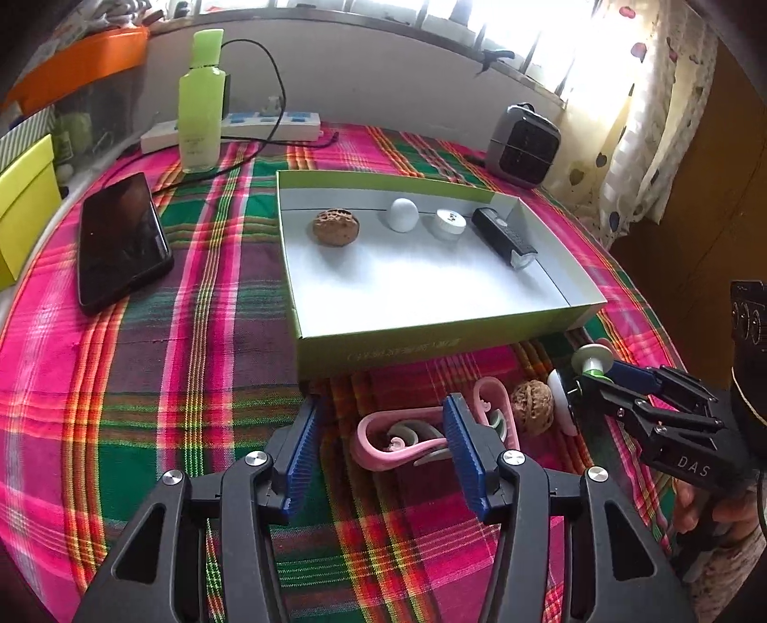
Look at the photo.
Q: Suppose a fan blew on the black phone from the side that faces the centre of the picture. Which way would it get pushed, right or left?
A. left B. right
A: A.
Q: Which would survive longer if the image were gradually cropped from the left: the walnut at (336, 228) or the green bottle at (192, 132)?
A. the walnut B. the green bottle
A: A.
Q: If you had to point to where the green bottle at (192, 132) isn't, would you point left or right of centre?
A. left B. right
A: B.
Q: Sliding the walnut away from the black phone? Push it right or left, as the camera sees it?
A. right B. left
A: A.
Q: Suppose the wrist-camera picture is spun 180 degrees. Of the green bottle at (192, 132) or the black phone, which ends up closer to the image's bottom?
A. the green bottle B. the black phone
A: A.
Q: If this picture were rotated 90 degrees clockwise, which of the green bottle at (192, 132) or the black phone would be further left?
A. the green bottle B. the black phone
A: B.
